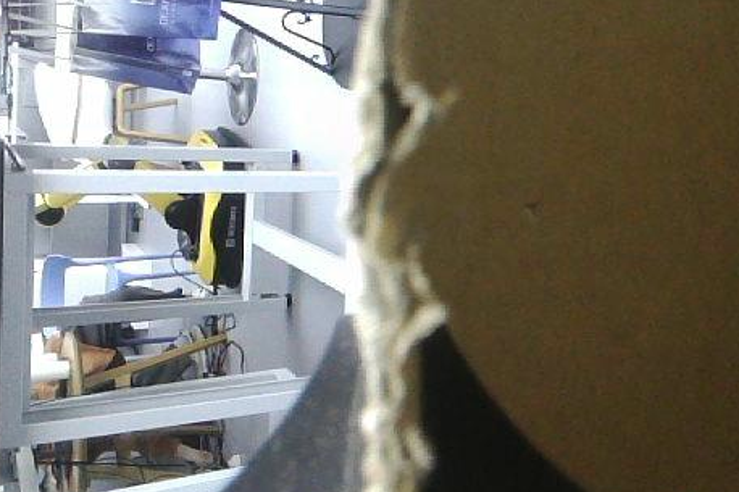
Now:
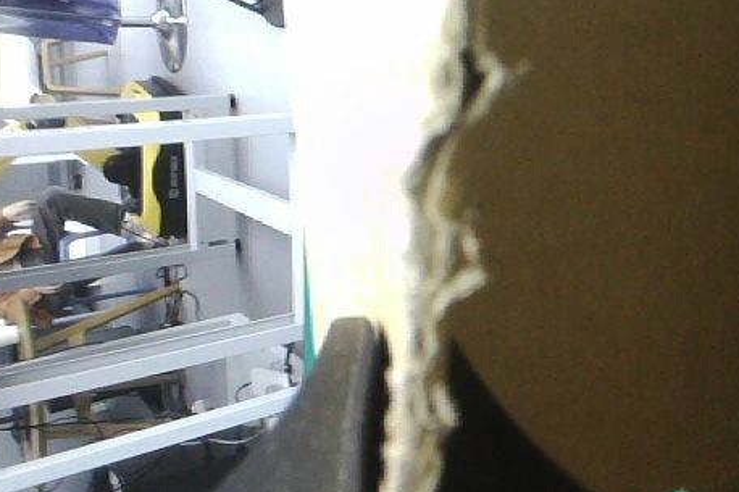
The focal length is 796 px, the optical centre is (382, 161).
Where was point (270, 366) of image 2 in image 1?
hidden
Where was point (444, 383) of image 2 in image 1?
on the gripper
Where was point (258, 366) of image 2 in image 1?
hidden
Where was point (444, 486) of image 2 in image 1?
on the gripper
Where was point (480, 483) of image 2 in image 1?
on the gripper
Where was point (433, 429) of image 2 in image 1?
on the gripper
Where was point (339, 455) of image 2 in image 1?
on the gripper
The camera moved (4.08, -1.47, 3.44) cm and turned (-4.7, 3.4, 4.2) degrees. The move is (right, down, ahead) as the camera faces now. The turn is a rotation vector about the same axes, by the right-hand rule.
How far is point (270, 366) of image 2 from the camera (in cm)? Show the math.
In image 1: hidden, so can't triangulate
Depth ≈ 335.0 cm
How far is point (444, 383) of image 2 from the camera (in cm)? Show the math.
In image 1: it moves with the camera, so can't triangulate
Depth ≈ 9.3 cm
